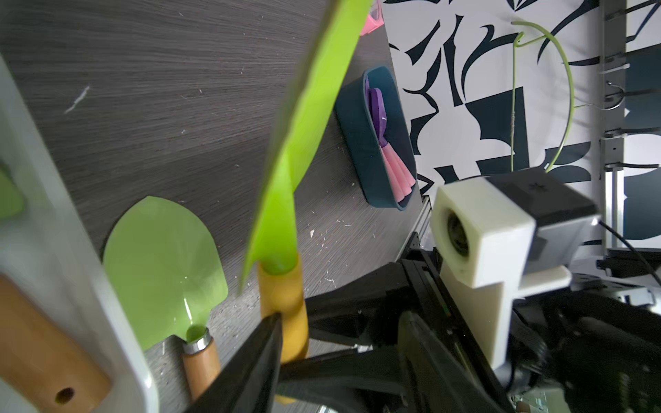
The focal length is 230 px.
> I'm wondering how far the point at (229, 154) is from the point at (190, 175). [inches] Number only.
1.7
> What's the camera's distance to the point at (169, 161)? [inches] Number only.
7.4
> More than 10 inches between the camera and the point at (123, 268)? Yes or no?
no
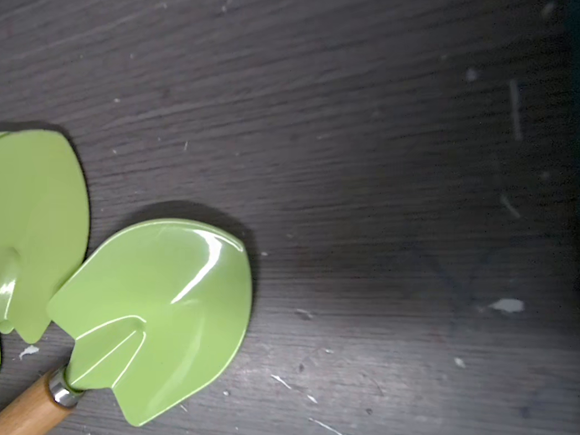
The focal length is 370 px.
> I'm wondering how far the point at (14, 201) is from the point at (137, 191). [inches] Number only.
2.5
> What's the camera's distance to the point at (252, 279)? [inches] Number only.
5.9
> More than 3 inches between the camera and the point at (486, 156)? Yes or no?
yes
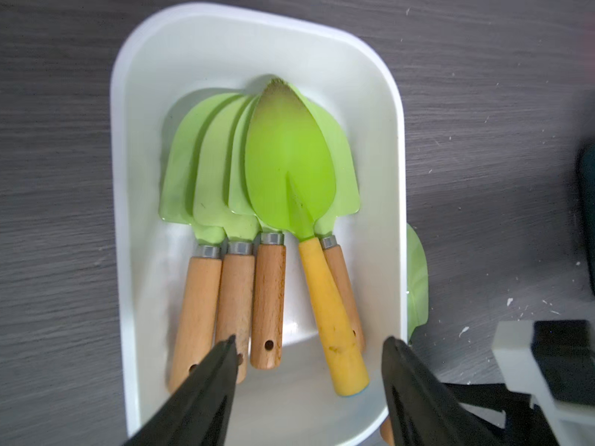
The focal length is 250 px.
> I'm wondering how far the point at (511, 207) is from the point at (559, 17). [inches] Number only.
9.4
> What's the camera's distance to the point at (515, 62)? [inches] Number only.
10.7
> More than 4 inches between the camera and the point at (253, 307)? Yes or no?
yes
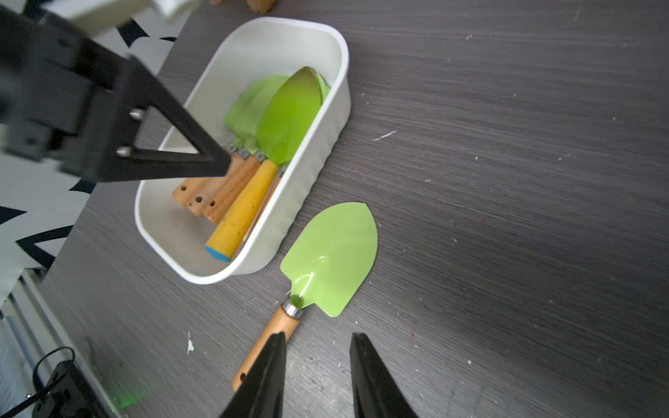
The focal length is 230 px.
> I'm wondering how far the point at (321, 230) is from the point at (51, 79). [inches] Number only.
7.4
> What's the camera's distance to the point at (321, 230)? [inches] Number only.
8.9
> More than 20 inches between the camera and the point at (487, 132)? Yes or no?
no
